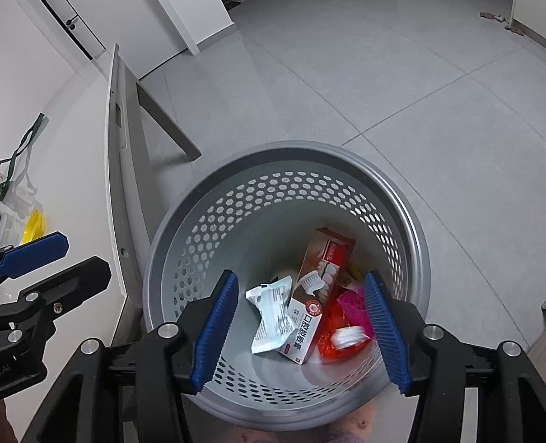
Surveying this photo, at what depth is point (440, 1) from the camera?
1.371 metres

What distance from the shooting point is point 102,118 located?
43.2cm

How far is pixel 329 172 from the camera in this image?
26.5 centimetres

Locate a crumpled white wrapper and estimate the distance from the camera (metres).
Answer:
(273, 312), 0.352 metres

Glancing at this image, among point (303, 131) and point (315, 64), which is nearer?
point (303, 131)

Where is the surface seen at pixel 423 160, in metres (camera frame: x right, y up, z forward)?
(0.579, 0.237, 0.946)

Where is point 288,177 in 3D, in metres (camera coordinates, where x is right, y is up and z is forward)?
(0.016, 0.047, 0.300)

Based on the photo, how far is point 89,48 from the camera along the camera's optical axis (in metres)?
1.711

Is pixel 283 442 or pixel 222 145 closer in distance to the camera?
pixel 283 442

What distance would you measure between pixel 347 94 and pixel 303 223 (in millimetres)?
1094

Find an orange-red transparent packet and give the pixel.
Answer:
(337, 325)

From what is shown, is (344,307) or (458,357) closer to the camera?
(458,357)

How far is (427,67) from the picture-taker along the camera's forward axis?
112.5cm

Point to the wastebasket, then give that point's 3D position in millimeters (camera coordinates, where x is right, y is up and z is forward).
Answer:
(191, 249), at (-94, -33, 310)

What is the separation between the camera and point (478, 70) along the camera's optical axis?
101.2 centimetres

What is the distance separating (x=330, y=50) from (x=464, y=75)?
795mm

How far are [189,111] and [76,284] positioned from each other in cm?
172.9

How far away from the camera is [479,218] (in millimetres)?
780

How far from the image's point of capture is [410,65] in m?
1.170

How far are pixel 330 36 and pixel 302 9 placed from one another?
67.1 centimetres
